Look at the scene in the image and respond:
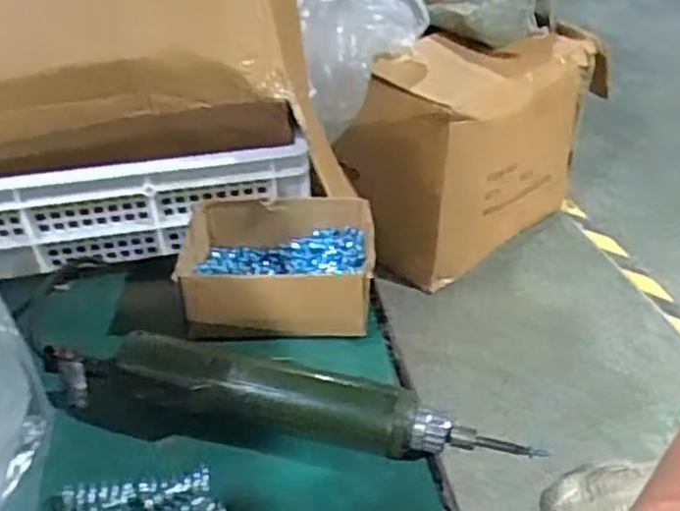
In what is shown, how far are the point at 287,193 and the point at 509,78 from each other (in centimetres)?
56.6

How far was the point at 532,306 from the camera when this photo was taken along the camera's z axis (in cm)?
146.4

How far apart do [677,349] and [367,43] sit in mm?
782

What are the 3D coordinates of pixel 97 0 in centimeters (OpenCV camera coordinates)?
(-24.6, -25.9, 76.3)

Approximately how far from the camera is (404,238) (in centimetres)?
146.2

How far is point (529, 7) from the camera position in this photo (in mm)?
1247

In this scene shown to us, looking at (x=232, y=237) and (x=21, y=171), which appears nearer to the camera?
(x=232, y=237)

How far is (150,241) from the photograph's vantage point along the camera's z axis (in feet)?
3.051

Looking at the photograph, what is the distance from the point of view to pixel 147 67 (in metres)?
0.743

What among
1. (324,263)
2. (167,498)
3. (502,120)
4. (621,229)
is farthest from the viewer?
(621,229)

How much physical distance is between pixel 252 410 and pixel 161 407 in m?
0.052

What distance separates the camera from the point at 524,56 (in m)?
1.287

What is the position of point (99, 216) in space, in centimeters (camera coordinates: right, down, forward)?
(-28.0, -4.5, 87.5)

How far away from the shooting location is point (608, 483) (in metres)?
0.582

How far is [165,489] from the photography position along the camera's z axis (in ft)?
1.352

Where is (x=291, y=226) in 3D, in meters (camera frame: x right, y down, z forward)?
(-0.036, -0.022, 0.554)

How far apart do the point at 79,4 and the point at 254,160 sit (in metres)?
0.249

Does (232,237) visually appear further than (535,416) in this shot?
No

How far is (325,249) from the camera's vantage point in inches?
21.59

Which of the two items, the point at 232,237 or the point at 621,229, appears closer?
the point at 232,237

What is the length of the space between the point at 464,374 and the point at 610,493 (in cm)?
77.7

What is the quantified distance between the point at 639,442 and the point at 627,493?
2.370 feet

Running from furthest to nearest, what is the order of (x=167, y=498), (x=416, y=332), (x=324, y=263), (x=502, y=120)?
(x=416, y=332), (x=502, y=120), (x=324, y=263), (x=167, y=498)
